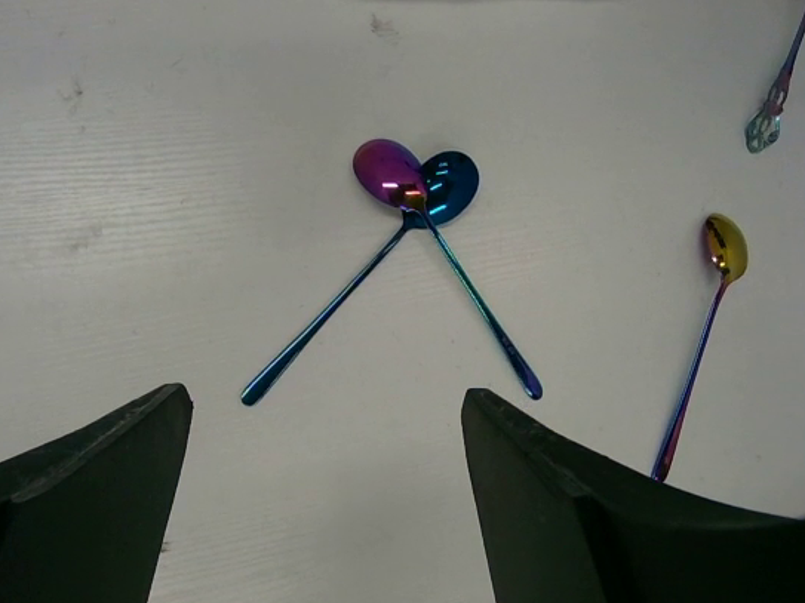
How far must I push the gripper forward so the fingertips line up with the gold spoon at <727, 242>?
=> 23.3cm
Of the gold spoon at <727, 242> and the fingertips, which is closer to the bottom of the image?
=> the fingertips
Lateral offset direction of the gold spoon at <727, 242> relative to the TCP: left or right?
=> right
